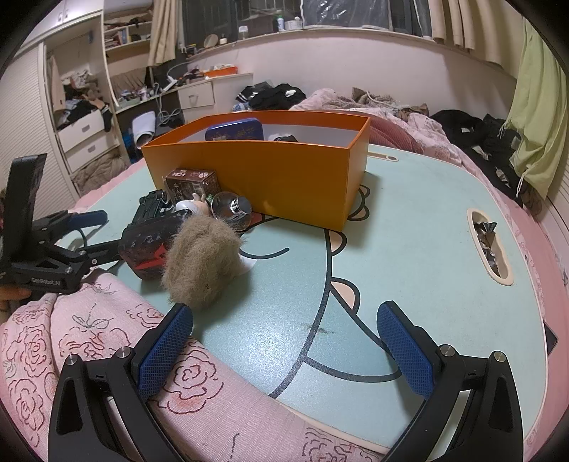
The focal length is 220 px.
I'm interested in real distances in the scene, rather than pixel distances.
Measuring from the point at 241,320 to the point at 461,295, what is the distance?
14.6 centimetres

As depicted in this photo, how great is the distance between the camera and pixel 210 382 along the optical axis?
0.248 feet

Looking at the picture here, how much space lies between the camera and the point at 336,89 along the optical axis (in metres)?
1.092

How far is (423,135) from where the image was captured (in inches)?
19.13

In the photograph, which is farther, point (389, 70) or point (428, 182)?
point (389, 70)

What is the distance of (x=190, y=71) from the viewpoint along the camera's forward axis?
4.375ft

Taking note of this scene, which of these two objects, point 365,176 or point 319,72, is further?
point 319,72

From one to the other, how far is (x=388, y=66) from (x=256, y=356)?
1.416 meters

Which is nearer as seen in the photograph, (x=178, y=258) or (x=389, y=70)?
(x=178, y=258)

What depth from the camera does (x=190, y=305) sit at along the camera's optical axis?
108 mm

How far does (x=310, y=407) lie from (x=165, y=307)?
10.6 cm

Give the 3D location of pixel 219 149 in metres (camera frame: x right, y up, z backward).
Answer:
(-0.051, 0.071, -0.154)

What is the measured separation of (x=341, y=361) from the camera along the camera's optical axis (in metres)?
0.096

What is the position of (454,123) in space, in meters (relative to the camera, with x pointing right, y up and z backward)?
(0.888, 0.612, -0.767)

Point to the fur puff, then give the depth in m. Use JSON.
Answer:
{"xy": [203, 263], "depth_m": 0.106}

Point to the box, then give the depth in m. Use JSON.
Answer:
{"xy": [263, 178], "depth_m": 0.158}

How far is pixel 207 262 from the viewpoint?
107 mm

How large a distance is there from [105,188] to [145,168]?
582mm

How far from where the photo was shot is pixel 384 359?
0.093m
